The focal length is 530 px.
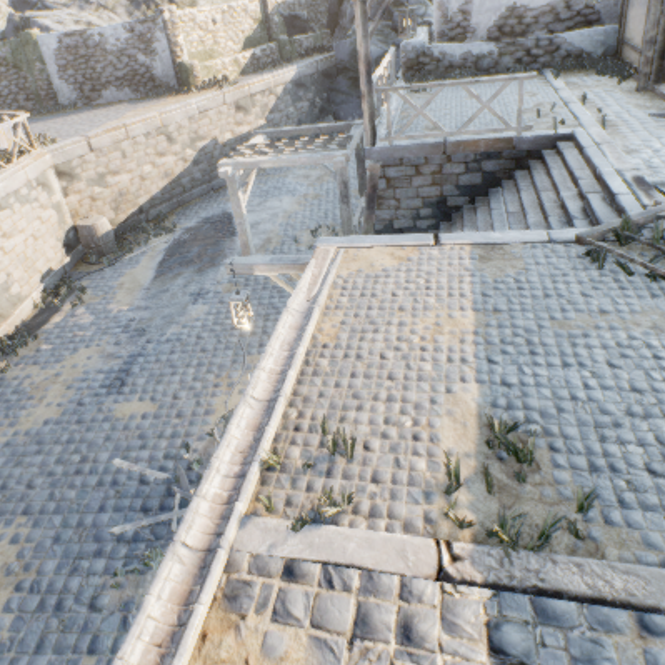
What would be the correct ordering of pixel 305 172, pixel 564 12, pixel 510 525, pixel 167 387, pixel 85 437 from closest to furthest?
pixel 510 525 < pixel 85 437 < pixel 167 387 < pixel 564 12 < pixel 305 172

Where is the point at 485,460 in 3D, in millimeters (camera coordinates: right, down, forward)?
(1134, 943, 4208)

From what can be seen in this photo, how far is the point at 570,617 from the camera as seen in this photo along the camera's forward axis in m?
3.23

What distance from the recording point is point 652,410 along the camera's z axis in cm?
446

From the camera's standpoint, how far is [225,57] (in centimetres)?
2246

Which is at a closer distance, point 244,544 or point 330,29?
point 244,544

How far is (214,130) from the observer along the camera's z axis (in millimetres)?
19762

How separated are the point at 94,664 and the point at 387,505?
4882mm

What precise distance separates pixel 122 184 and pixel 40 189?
309 cm

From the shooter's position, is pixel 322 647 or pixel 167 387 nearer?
pixel 322 647

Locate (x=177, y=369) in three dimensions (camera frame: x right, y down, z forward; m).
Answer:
(-3.28, 0.73, 11.04)

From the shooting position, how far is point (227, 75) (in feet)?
73.5

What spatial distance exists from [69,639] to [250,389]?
4468 mm

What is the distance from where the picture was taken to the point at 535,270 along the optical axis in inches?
251

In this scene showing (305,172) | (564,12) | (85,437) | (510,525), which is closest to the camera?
(510,525)

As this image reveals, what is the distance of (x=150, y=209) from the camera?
727 inches

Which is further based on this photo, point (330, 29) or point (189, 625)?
point (330, 29)

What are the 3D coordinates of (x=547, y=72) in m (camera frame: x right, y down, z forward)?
(6.00, -7.36, 14.94)

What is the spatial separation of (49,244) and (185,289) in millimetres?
4750

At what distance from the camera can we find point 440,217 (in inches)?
471

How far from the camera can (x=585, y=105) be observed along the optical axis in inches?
465

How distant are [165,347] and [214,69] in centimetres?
1553

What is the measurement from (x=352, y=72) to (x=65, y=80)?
12691 mm
